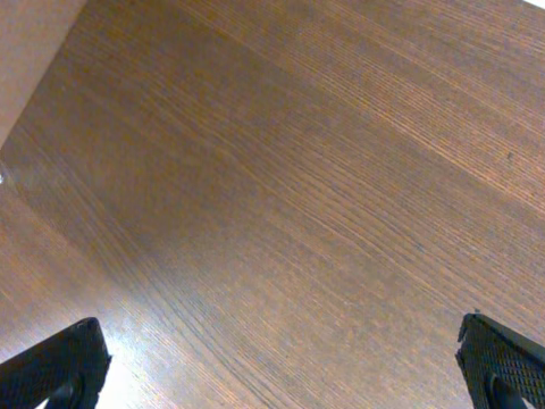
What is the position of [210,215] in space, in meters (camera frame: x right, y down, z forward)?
(-0.061, 0.011, 0.370)

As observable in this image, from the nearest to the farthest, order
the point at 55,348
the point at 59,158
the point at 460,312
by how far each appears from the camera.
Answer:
the point at 55,348 < the point at 460,312 < the point at 59,158

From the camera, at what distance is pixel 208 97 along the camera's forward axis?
387 mm

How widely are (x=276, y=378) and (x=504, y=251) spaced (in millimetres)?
225

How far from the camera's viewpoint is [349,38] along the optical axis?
0.351m

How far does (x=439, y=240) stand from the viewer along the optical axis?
30.7cm

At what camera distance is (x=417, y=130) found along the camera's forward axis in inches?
12.71

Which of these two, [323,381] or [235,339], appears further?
[235,339]

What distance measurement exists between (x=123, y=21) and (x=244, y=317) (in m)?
0.360

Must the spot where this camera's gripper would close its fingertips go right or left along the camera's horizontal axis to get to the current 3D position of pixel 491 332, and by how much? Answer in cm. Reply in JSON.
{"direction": "right", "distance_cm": 4.6}

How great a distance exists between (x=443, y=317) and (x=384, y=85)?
0.690 feet

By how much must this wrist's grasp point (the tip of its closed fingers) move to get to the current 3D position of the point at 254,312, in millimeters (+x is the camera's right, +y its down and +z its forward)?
(-19, 67, 251)

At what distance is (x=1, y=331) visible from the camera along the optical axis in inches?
16.89

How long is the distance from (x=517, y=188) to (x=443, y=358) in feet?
0.503

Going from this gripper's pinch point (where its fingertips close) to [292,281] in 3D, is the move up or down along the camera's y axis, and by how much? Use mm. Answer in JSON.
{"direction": "down", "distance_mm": 37}

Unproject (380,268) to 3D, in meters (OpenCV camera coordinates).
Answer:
(0.095, 0.056, 0.318)

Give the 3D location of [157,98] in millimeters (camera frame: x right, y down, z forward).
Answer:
(-125, -115, 405)

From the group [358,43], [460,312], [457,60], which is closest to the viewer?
[460,312]

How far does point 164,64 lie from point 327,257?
0.273m

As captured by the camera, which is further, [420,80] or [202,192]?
[202,192]

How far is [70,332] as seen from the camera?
0.274ft

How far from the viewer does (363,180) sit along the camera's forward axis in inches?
13.04

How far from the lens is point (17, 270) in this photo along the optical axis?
0.432m

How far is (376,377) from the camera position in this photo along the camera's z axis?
0.309 meters

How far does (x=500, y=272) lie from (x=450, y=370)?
9.1 cm

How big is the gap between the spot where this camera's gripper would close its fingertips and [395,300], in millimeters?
244

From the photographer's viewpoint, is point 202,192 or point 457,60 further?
point 202,192
